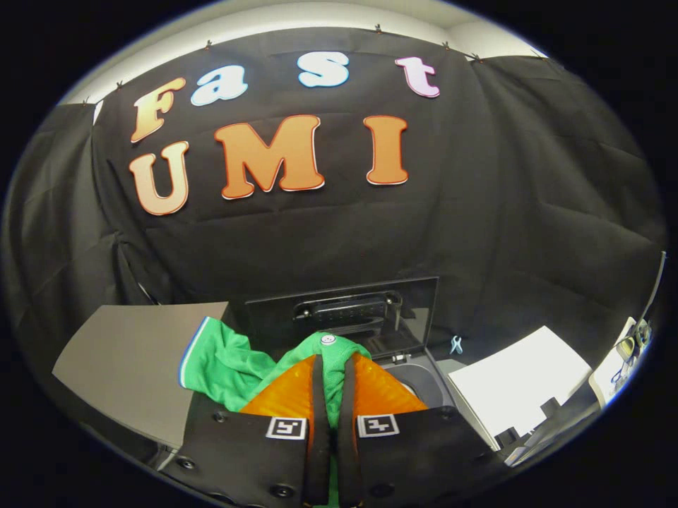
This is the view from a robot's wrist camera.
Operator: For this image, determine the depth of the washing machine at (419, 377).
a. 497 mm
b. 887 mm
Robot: a
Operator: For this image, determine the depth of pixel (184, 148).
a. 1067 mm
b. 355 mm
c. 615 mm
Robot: c
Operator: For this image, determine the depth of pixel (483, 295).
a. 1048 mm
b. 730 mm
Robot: a
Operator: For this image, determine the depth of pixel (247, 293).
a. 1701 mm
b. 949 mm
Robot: b
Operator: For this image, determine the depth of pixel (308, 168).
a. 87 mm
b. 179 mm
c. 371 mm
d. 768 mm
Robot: d
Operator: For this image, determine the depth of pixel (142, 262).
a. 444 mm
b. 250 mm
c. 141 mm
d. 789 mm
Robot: d
